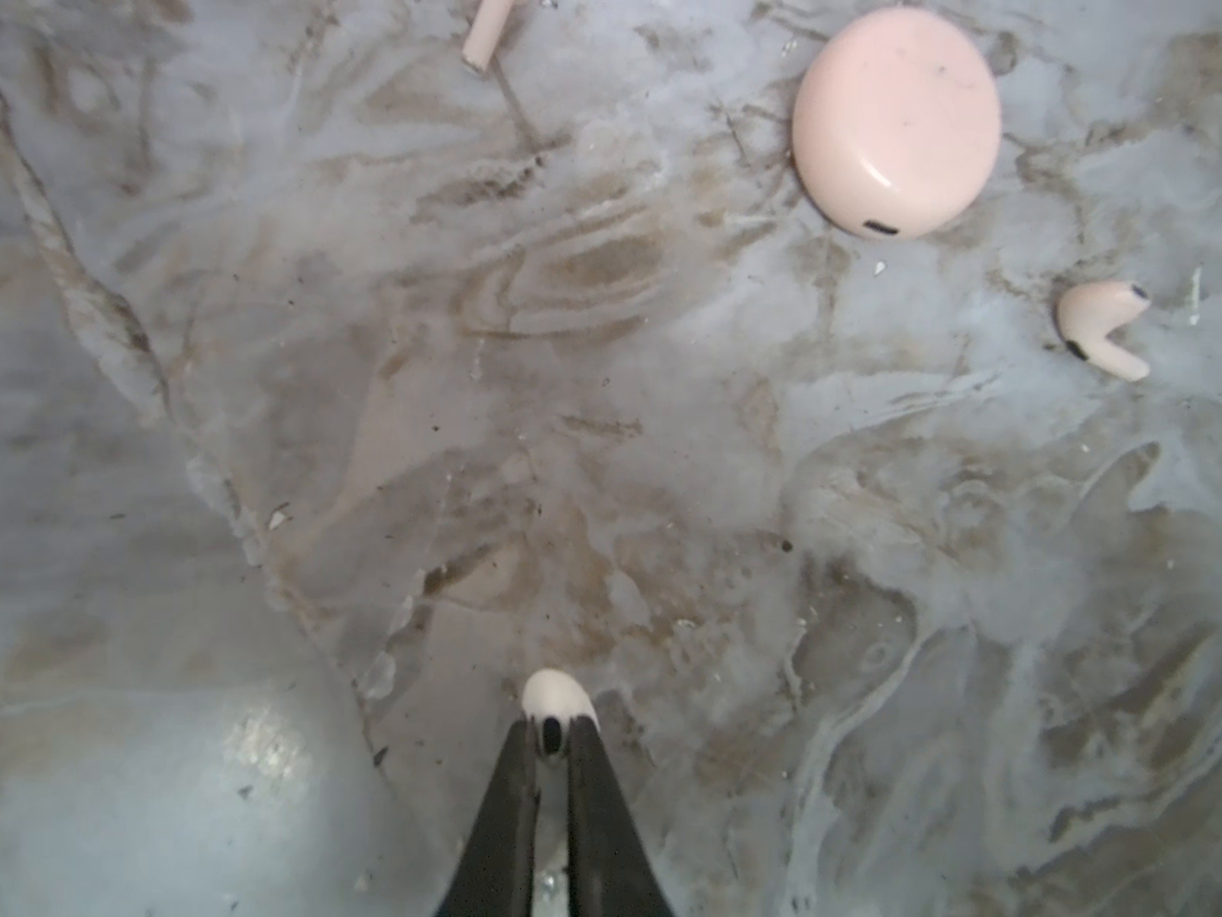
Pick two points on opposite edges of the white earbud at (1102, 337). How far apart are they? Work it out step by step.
Physical size ≈ 2.4 cm
Edges: (1102, 282), (1103, 369)
Size in pixels = √((1103 − 1102)² + (369 − 282)²) = 87 px
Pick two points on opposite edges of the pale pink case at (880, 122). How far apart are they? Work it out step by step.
Physical size ≈ 4.8 cm
Edges: (793, 122), (1000, 122)
Size in pixels = 1000 − 793 = 207 px
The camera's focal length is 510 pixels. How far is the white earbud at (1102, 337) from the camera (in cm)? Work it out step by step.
Distance = focal length × physical size / size in pixels = 510 × 2.4 / 87 = 14.1 cm
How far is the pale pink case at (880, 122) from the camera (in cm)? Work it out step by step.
Distance = focal length × physical size / size in pixels = 510 × 4.8 / 207 = 11.8 cm
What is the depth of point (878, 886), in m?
0.120
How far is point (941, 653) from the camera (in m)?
0.128
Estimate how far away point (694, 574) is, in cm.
11.8
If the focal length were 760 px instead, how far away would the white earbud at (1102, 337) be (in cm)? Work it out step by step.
Distance = focal length × physical size / size in pixels = 760 × 2.4 / 87 = 21.0 cm
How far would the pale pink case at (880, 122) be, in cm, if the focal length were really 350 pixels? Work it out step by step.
Distance = focal length × physical size / size in pixels = 350 × 4.8 / 207 = 8.1 cm
